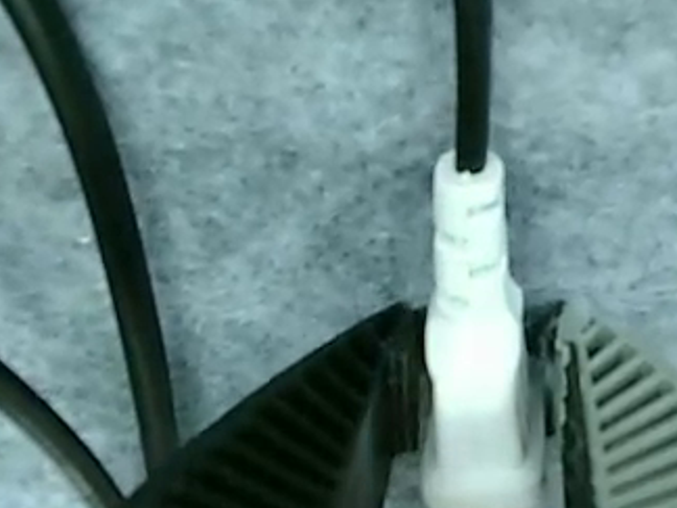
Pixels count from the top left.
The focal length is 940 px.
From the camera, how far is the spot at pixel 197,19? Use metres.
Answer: That's 0.123 m.
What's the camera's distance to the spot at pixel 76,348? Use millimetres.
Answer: Close to 155 mm.
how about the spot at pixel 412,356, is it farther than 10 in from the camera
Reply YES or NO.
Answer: NO
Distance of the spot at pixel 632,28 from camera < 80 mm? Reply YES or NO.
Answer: NO
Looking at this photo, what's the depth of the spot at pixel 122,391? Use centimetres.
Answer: Roughly 15.9 cm.
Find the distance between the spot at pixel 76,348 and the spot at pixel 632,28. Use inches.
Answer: Close to 3.8 in.
